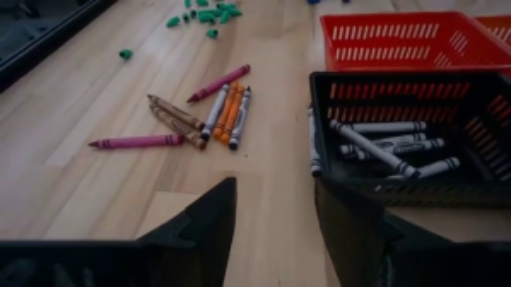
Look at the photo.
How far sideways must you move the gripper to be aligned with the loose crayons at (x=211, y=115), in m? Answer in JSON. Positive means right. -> {"right_m": -0.056}
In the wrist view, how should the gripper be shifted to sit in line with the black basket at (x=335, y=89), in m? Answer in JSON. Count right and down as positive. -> {"right_m": 0.058, "down_m": -0.025}
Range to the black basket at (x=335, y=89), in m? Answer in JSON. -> {"value_m": 0.225}
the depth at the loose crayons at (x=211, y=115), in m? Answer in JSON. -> {"value_m": 0.260}
